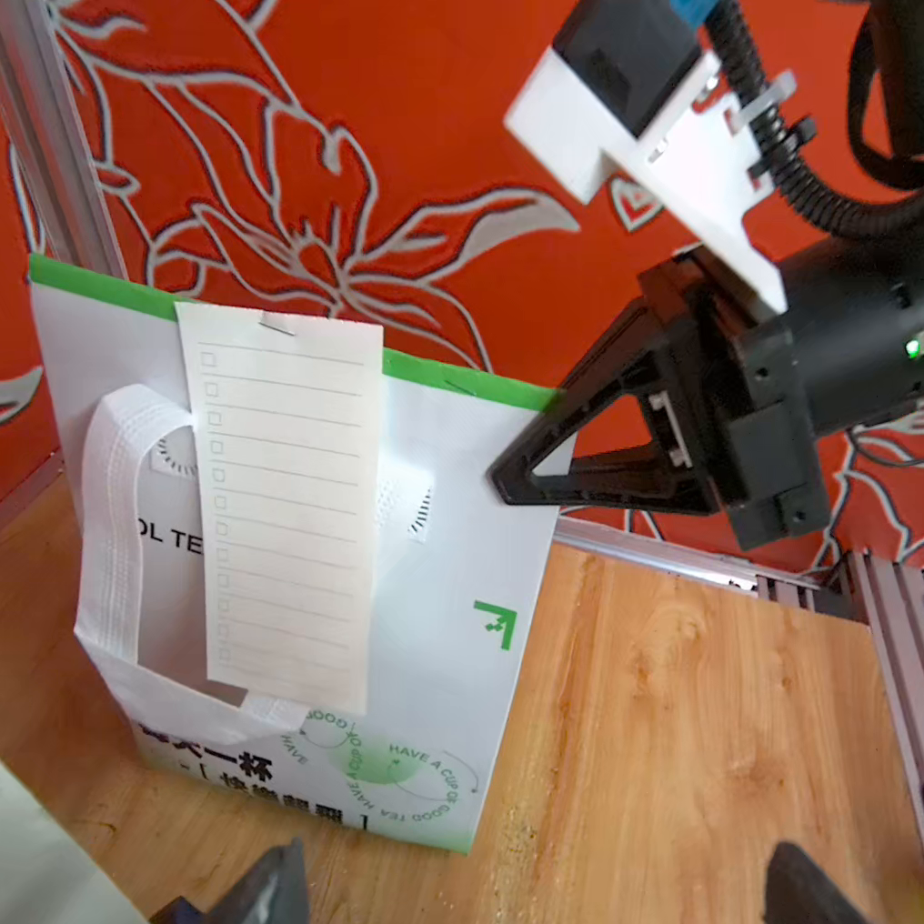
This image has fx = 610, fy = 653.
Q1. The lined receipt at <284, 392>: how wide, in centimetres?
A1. 7.3 centimetres

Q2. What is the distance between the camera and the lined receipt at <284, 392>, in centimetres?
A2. That's 21.9 centimetres.

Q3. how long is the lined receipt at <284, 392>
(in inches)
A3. Looks like 6.2 inches.

